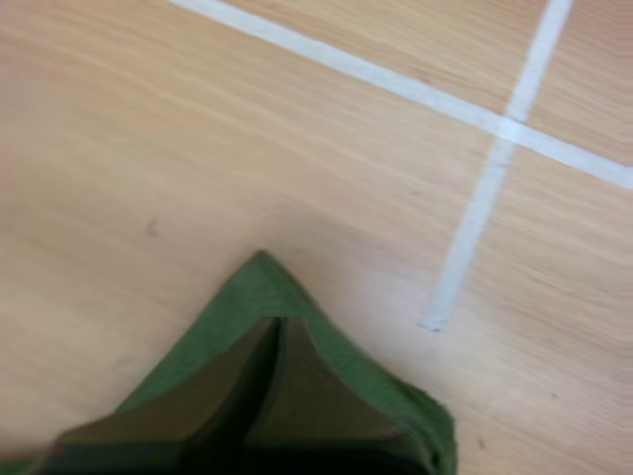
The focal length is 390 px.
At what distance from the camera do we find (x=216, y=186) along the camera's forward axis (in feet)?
0.635

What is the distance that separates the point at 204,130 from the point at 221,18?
62 mm

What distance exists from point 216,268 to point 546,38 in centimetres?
21.2

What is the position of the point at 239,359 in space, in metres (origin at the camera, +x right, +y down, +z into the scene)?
(-0.020, 0.030, 0.093)

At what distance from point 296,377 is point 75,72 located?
204 millimetres

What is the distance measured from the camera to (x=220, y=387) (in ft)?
0.255

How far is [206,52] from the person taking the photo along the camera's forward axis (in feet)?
0.656

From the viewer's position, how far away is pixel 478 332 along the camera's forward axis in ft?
0.621

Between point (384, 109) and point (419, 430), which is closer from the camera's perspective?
point (419, 430)

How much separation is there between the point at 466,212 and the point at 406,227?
0.105 ft

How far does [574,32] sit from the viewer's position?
20.5cm

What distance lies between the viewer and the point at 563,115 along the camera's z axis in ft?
0.658

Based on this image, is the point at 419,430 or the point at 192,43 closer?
the point at 419,430

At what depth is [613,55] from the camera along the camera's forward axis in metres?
0.204

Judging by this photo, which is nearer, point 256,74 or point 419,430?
point 419,430

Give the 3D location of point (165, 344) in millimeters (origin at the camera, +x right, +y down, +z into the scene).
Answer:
(-76, 53, 185)

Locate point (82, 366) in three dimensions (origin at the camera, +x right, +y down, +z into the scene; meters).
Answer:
(-0.116, 0.063, 0.184)

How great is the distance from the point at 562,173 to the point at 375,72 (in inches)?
4.34

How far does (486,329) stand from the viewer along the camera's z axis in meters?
0.190

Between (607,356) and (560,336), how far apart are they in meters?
0.025

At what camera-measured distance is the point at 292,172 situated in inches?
7.68
